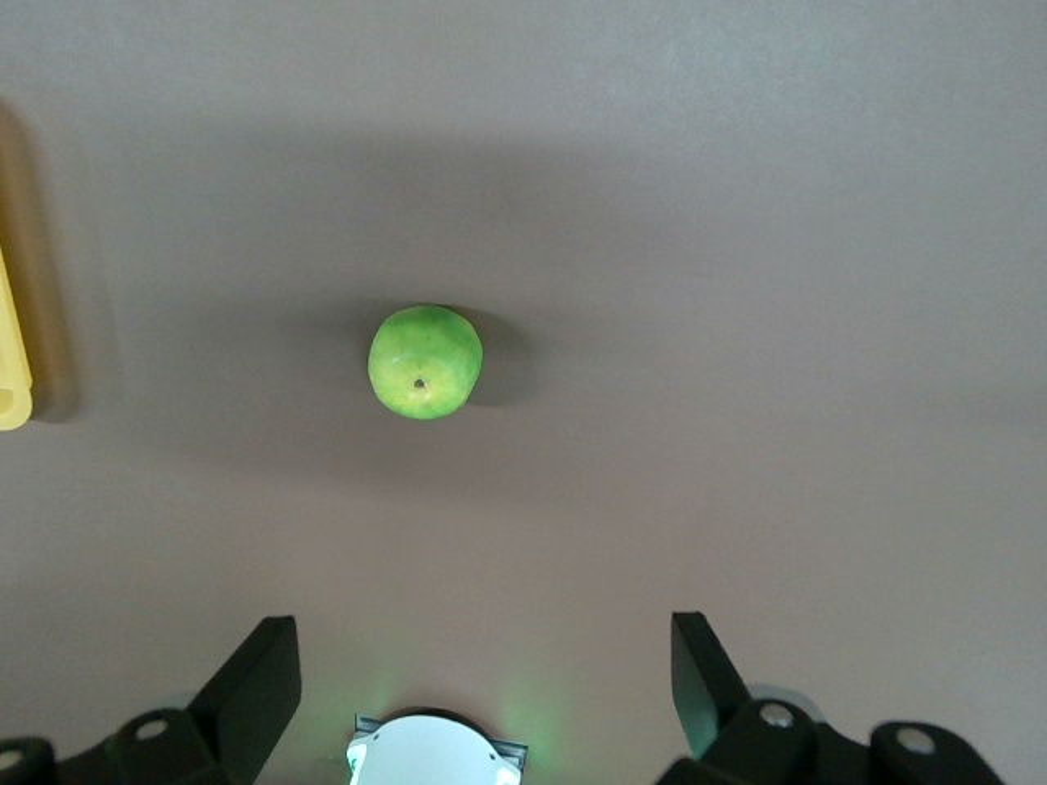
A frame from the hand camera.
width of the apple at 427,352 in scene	8 cm
